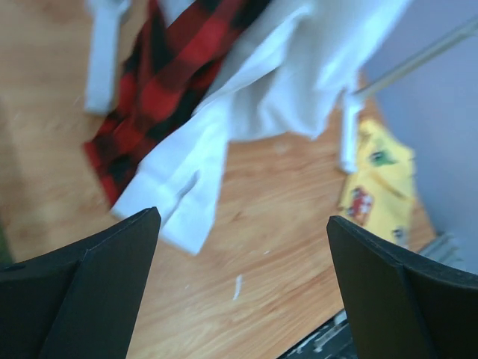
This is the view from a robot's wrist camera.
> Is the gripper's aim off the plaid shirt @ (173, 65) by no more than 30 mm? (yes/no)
No
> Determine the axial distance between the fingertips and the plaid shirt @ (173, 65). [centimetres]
Around 13.6 cm
